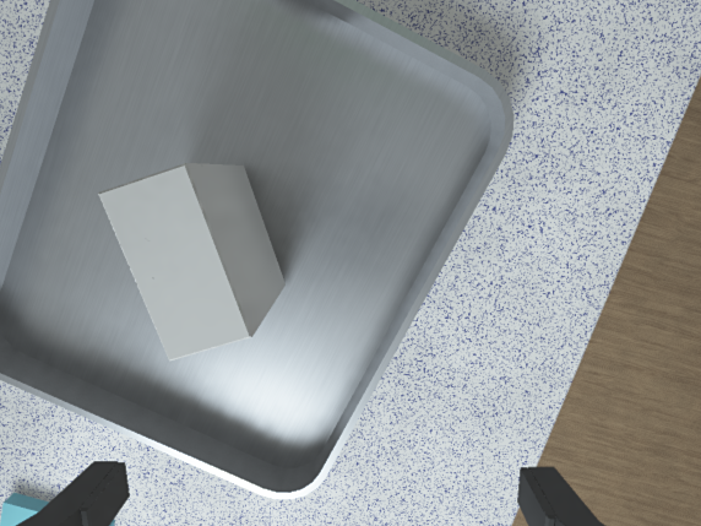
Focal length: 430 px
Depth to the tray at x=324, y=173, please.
Its depth is about 241 mm.

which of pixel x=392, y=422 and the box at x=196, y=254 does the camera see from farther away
Farther: pixel x=392, y=422

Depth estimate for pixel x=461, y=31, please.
228 mm from the camera.

